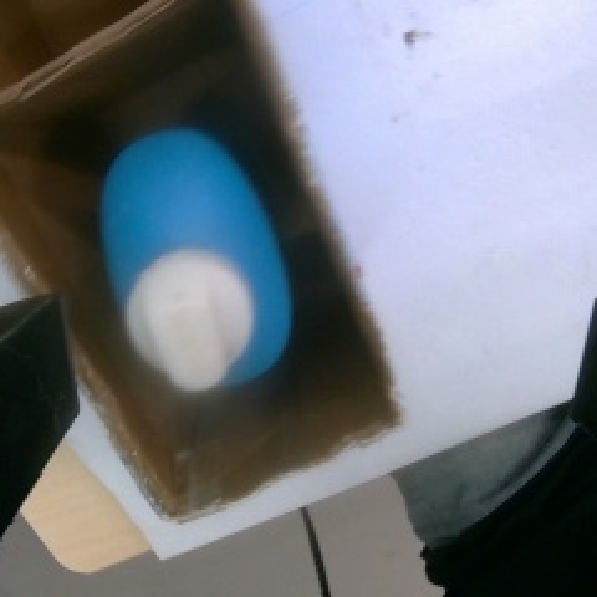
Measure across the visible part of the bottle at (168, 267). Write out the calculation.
Actual size ≈ 5.2 cm
Endpoints: (112, 286), (272, 233)
Size in the image = sqrt((272 - 112)^2 + (286 - 233)^2) = 169 px
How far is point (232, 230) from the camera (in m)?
0.16
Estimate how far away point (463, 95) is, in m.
0.31
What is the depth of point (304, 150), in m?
0.32
